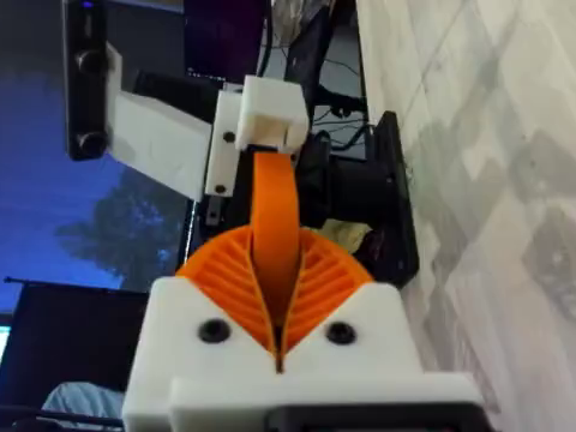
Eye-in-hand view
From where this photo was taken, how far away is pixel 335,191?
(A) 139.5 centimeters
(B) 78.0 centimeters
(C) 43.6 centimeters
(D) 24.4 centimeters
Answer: C
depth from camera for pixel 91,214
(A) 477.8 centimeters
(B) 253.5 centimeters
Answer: B
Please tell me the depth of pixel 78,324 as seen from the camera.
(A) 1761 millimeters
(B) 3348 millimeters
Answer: A
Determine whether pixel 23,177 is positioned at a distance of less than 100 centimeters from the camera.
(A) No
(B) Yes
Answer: A
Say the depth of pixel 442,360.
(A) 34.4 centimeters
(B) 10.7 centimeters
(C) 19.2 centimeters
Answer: A
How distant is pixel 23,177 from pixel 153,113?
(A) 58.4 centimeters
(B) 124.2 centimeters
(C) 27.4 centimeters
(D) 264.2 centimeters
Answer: D
